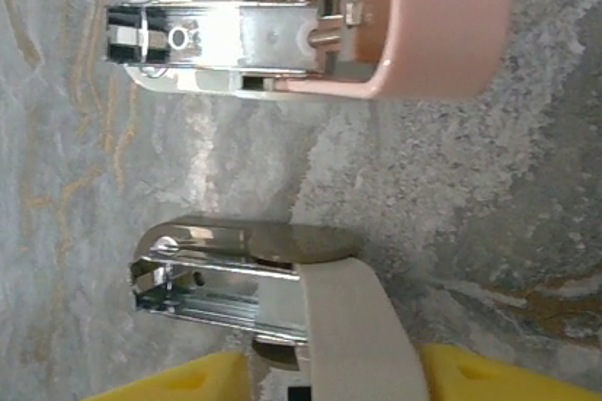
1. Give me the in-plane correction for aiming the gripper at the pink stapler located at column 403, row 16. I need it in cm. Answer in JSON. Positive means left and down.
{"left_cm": -1, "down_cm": -6}
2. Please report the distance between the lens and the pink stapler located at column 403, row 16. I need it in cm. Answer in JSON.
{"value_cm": 7}
